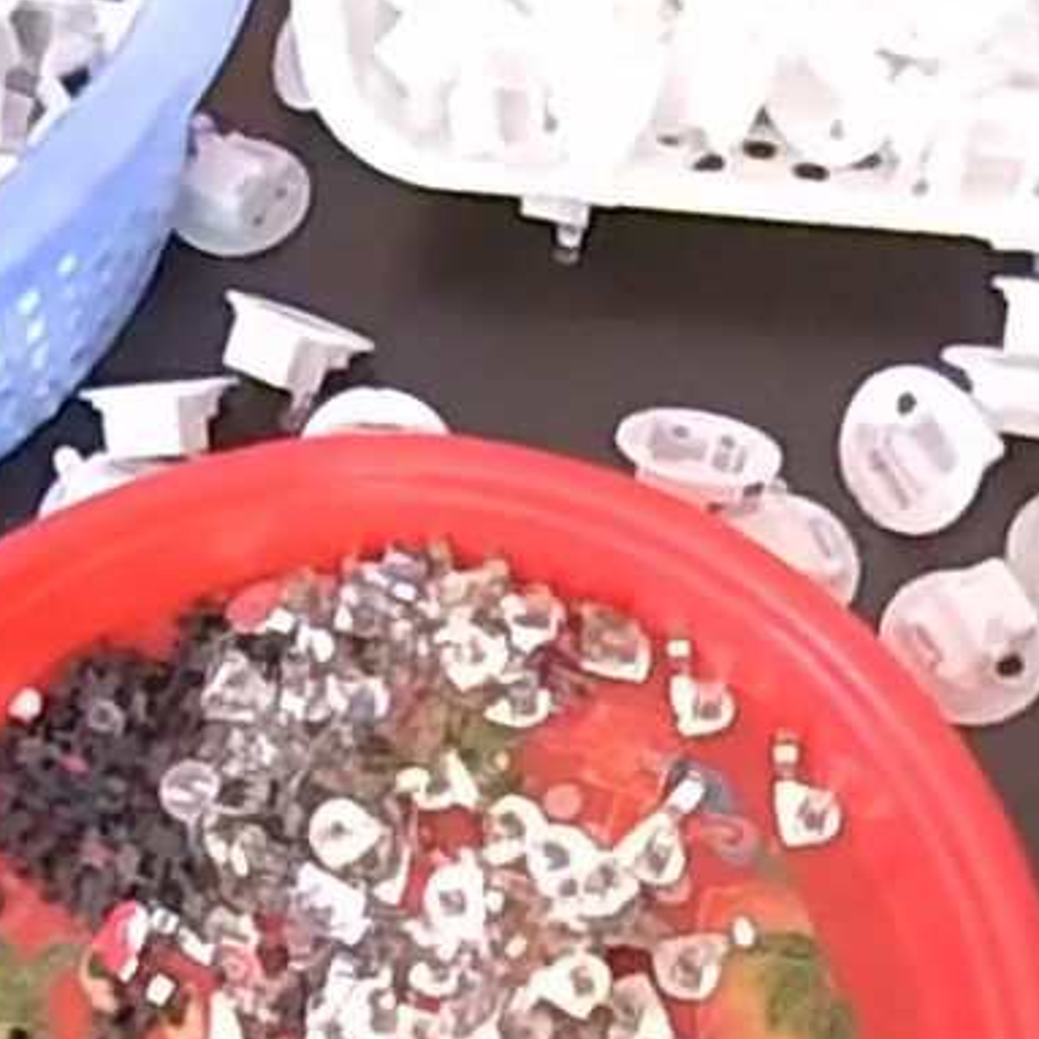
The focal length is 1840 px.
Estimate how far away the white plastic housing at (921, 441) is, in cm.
38.5
